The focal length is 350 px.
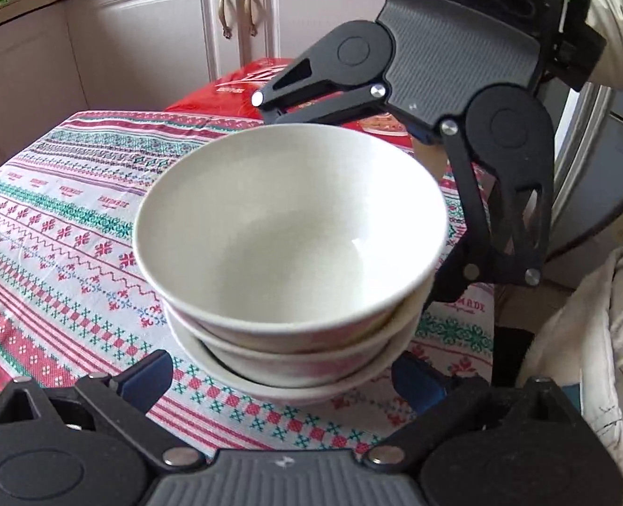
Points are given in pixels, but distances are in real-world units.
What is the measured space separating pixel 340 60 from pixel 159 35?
876 mm

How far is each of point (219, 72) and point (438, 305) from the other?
0.835m

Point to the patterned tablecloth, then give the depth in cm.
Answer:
(54, 237), 24.2 cm

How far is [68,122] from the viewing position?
43.0cm

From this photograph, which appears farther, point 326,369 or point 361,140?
point 361,140

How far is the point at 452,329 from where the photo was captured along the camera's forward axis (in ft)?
0.641

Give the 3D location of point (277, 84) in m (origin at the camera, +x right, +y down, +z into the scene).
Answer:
(-0.018, -0.096, 0.181)

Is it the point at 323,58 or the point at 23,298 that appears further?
the point at 23,298

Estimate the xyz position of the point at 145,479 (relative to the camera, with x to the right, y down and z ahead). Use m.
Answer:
(-0.027, 0.037, 0.044)

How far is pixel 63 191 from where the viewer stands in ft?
0.953

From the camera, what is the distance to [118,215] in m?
0.263

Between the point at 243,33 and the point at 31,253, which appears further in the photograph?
the point at 243,33

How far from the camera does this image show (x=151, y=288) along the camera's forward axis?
210 millimetres

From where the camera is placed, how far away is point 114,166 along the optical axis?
1.050 feet

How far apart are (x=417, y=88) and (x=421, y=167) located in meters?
0.046

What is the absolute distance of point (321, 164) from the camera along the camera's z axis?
6.42 inches

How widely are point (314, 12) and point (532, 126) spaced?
2.348 ft

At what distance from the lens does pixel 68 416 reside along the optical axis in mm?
73
